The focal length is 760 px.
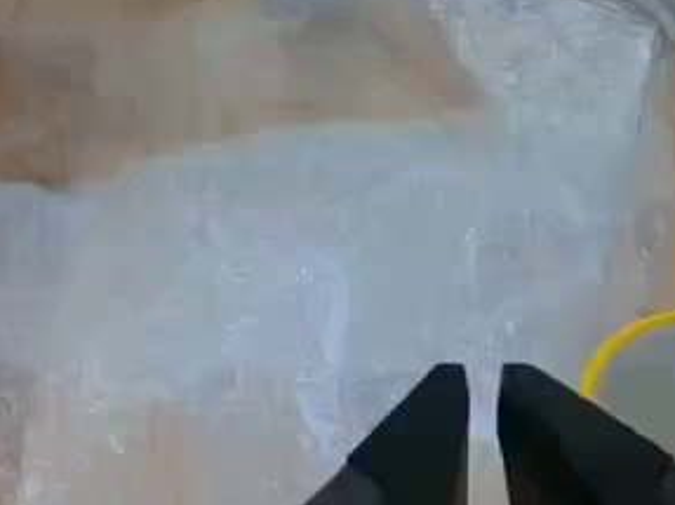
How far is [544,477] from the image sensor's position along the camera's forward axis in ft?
0.256

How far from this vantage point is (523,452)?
8.6 centimetres

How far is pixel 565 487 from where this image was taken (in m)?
0.072

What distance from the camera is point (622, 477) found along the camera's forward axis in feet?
0.222

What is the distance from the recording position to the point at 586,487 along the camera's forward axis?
0.218 ft
